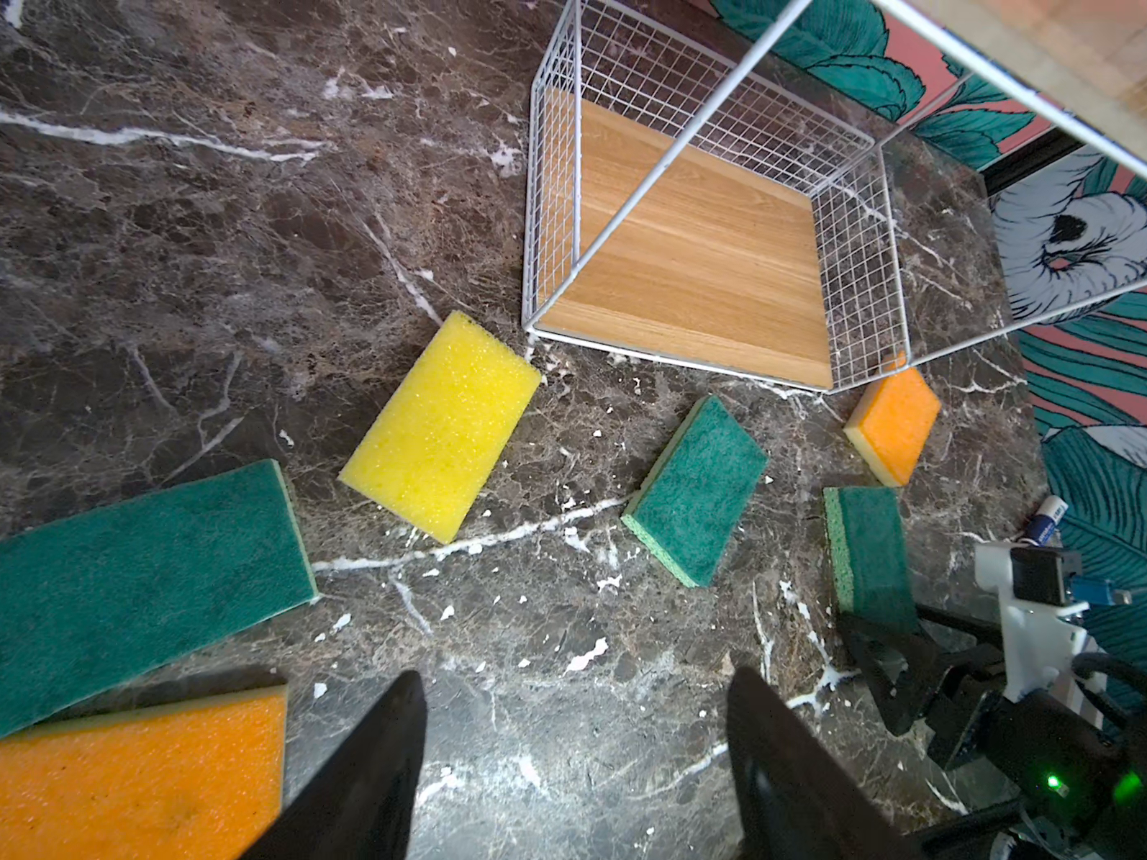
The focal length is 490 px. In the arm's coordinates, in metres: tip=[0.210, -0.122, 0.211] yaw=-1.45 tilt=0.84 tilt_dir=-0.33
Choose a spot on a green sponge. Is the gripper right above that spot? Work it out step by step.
Green sponge: pixel (123, 586)
Going straight down, the gripper lands at: (409, 609)
Error right in the image ~ -0.122 m
Error up in the image ~ 0.016 m
Image right, in the arm's axes = (cos(yaw), sin(yaw)) = (cos(-1.45), sin(-1.45)) = (0.121, -0.993)
Image up, in the arm's axes = (-sin(yaw), cos(yaw)) = (0.993, 0.121)
Move = error right * image right + error up * image up = -0.122 * (0.121, -0.993) + 0.016 * (0.993, 0.121) = (0.001, 0.123) m
Target = tip + move = (0.210, -0.122) + (0.001, 0.123) = (0.211, 0.001) m
Length of the move = sqrt(0.001**2 + 0.123**2) = 0.123 m
Lined up (within 0.02 m)? 0.123 >= 0.02, so no
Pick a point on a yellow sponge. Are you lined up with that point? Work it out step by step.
Yellow sponge: pixel (421, 463)
Going straight down, the gripper lands at: (409, 609)
Error right in the image ~ -0.002 m
Error up in the image ~ 0.074 m
Image right, in the arm's axes = (cos(yaw), sin(yaw)) = (cos(-1.45), sin(-1.45)) = (0.121, -0.993)
Image up, in the arm's axes = (-sin(yaw), cos(yaw)) = (0.993, 0.121)
Move = error right * image right + error up * image up = -0.002 * (0.121, -0.993) + 0.074 * (0.993, 0.121) = (0.073, 0.011) m
Target = tip + move = (0.210, -0.122) + (0.073, 0.011) = (0.283, -0.111) m
Length of the move = sqrt(0.073**2 + 0.011**2) = 0.074 m
Lined up (within 0.02 m)? 0.074 >= 0.02, so no
